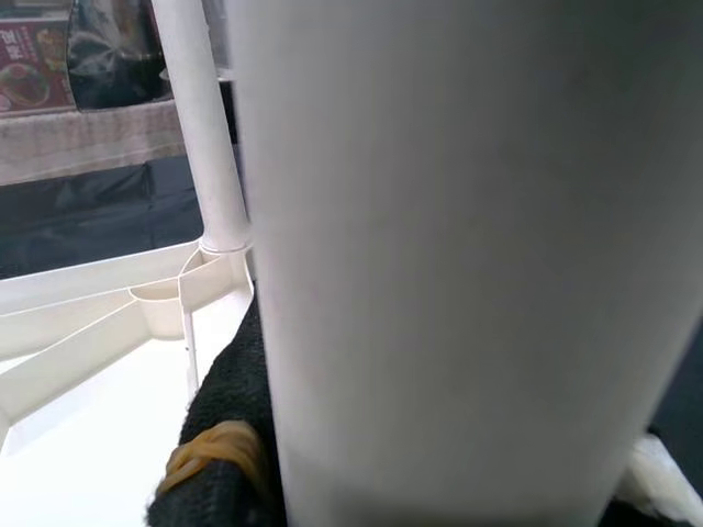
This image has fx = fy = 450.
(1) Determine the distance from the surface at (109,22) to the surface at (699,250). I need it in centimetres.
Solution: 115.7 centimetres.
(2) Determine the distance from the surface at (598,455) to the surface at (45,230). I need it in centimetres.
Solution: 54.6 centimetres.
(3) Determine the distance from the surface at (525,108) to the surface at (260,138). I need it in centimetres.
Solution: 2.9 centimetres.
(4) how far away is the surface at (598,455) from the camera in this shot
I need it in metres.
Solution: 0.062 metres.
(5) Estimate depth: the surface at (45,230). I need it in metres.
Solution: 0.468 metres.
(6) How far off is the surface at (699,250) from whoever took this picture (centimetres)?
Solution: 5.1 centimetres.
